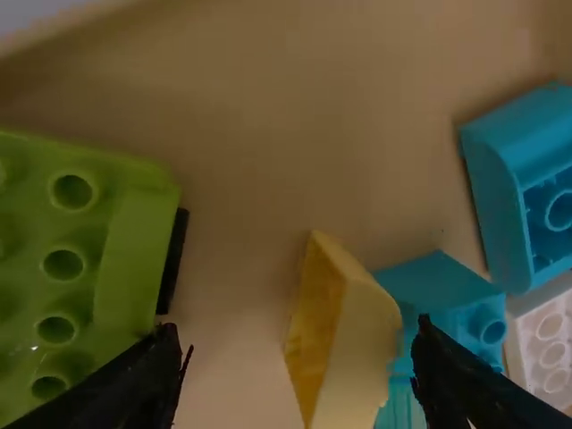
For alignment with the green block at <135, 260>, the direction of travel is left.
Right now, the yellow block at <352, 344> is 1.8 cm from the gripper tips.
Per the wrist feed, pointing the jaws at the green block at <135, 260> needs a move up.
